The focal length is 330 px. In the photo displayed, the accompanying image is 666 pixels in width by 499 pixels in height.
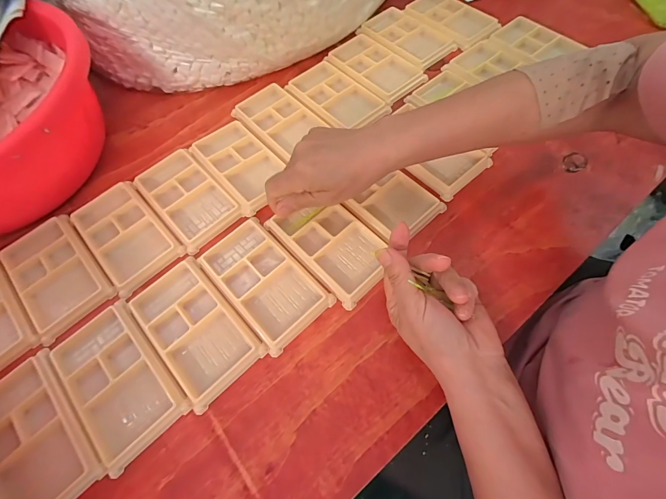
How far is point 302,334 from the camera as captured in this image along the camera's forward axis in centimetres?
32.2

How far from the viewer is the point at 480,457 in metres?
0.23

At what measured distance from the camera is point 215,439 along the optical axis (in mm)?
284

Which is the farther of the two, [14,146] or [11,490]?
[14,146]

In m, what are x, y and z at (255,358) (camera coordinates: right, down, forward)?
(-0.072, 0.102, 0.310)

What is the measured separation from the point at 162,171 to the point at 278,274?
209 mm

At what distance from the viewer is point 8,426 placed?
290 millimetres

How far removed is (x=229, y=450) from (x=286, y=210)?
217 mm

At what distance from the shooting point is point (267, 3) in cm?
38.1

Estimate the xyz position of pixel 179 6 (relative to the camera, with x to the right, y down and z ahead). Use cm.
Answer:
(-17.3, -27.5, 37.6)

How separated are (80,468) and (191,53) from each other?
45.6 centimetres

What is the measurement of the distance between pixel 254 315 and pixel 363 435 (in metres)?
0.15

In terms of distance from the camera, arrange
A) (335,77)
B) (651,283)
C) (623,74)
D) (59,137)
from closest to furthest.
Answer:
(651,283) < (623,74) < (59,137) < (335,77)

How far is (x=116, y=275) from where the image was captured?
0.36m

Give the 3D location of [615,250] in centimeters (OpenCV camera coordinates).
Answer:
(38.5, 0.2, 45.2)

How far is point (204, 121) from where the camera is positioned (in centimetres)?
45.6

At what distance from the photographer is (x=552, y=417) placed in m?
0.25

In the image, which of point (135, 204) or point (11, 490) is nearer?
point (11, 490)

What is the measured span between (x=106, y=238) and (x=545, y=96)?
1.505 ft

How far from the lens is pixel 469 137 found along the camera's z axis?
29.7 cm

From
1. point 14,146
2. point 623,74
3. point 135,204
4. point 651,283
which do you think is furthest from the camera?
point 135,204

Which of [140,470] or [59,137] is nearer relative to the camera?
[140,470]

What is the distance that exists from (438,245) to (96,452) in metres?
0.36
